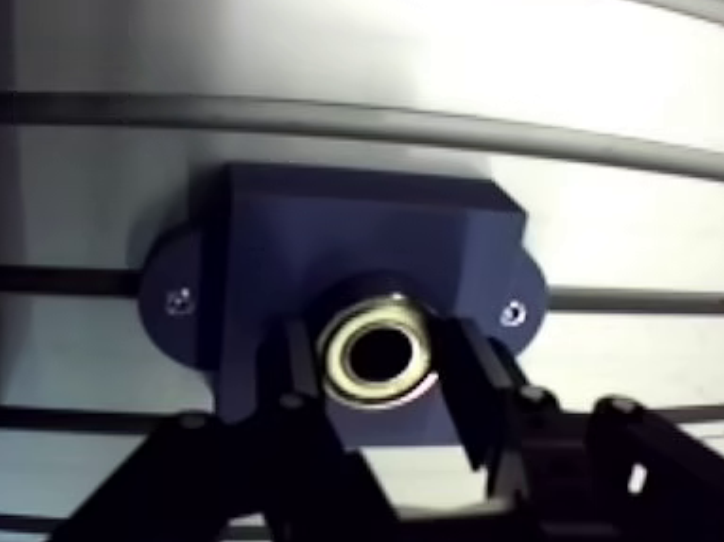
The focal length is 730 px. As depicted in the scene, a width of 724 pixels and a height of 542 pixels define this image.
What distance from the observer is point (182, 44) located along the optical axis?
168mm

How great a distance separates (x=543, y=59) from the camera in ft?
0.619

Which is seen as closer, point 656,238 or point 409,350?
point 409,350

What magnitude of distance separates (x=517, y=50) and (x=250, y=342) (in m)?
0.104

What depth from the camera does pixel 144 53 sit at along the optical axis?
167mm

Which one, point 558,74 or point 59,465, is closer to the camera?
point 558,74

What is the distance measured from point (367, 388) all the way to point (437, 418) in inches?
1.27

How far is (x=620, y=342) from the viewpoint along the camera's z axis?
0.241 meters

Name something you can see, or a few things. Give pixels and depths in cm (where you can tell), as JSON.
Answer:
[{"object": "dark blue housing", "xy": [360, 233], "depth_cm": 17.4}, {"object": "metal ring bearing", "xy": [379, 350]}]

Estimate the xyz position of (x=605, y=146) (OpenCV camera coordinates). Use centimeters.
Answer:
(7.5, -3.8, 21.1)

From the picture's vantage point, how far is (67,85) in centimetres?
16.6

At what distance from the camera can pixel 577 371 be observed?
0.791 feet

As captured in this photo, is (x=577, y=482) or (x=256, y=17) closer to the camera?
(x=577, y=482)

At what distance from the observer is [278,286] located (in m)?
0.174

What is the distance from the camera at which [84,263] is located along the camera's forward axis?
0.188 m

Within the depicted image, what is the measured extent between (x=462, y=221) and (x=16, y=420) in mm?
151

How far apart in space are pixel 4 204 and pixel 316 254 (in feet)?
0.278

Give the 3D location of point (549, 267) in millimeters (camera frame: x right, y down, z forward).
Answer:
(58, -1, 220)
